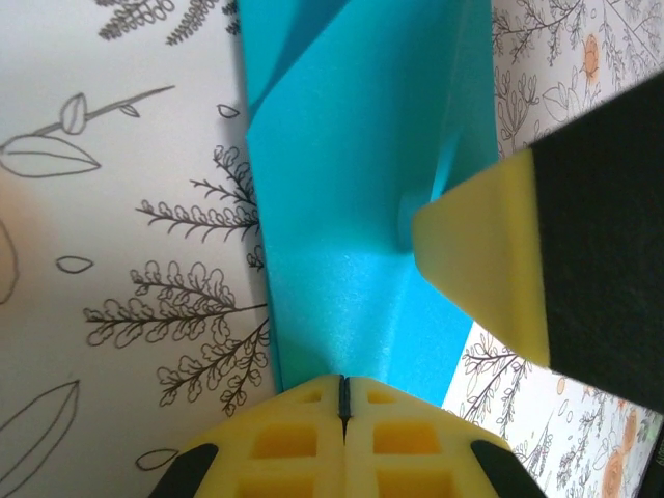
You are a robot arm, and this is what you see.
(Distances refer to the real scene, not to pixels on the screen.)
[request] distance between the point at x=75, y=236 and the point at x=411, y=299? No need to be exact. Say it as you would aloud.
[reply] Eight centimetres
[request] What's the depth of the point at x=344, y=336 in this frame? No need to be exact. Say it as you would aloud.
[reply] Ten centimetres
[request] Distance, the point at x=550, y=57 to the point at x=98, y=282? No need to be exact. Say it as you would aloud.
[reply] Eighteen centimetres
[request] Quick one: depth of the point at x=465, y=123? No need to be exact. Say it as you would aloud.
[reply] Thirteen centimetres
[request] Taking 10 centimetres as the threshold, is the point at x=550, y=57 beyond it from the camera?
[reply] Yep
